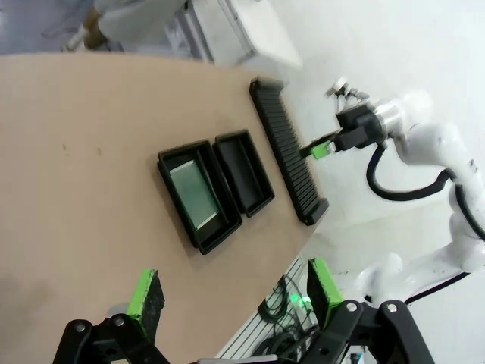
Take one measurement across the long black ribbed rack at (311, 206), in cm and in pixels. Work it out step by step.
Physical span ≈ 47.1 cm
Edges: (262, 80), (317, 221)
Apparent span = √((317 - 262)² + (221 - 80)²) = 151 px
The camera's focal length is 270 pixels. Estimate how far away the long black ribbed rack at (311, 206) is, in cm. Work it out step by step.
Distance = focal length · physical span / apparent span = 270 · 47.1 / 151 = 84.2 cm
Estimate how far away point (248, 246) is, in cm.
60.0
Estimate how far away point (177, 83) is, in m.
0.56
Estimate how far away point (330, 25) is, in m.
1.63
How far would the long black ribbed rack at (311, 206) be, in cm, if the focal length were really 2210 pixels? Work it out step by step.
Distance = focal length · physical span / apparent span = 2210 · 47.1 / 151 = 689.3 cm
